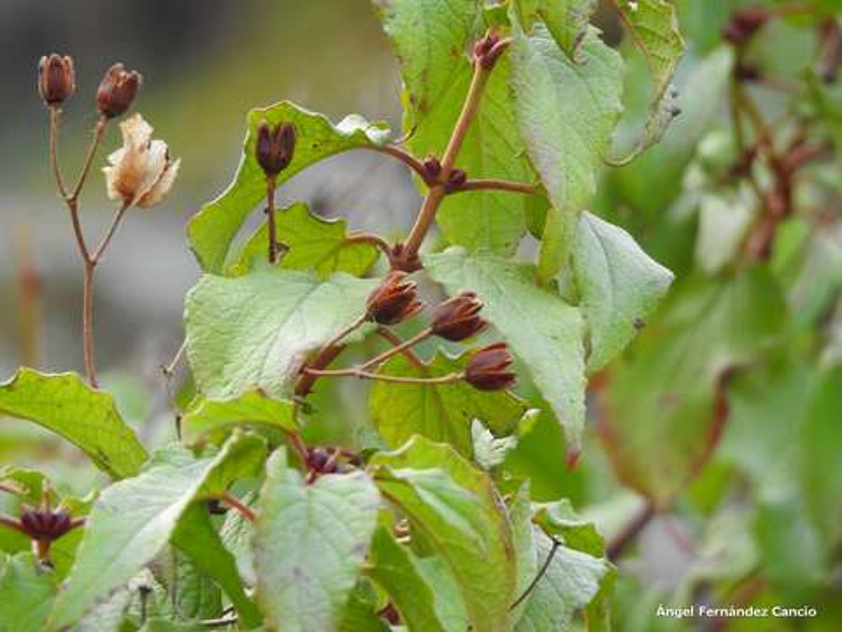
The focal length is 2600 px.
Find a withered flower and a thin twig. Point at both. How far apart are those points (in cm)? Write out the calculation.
Withered flower: pixel (141, 165), depth ≈ 49.7 cm
Thin twig: pixel (448, 160), depth ≈ 48.9 cm
Offset in the image plane ≈ 5.9 cm
Depth offset = 49.7 - 48.9 = 0.8 cm
Total distance = sqrt(offset in the image plane^2 + depth offset^2) = sqrt(5.9^2 + 0.8^2) = 6.0 cm
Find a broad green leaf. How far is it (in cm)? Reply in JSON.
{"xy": [565, 125], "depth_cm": 47.3}
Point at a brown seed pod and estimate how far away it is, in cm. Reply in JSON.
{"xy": [458, 318], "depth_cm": 46.5}
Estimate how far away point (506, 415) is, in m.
0.496
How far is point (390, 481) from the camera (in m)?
0.430
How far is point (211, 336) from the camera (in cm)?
45.9
